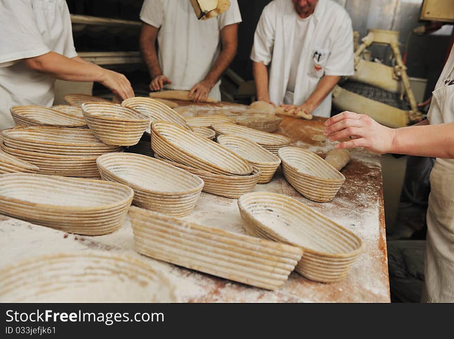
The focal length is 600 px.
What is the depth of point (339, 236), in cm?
139.7
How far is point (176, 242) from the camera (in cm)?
131.4
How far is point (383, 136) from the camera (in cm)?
149.3
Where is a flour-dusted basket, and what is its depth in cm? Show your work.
Pixel: (213, 249)
Edge pixels: (132, 228), (292, 270)
Apparent size = sqrt((292 - 132)**2 + (270 - 228)**2) = 165 px
Real size ~ 35.5 cm
Depth = focal length * real size / apparent size = 600 * 35.5 / 165 = 129.1 cm
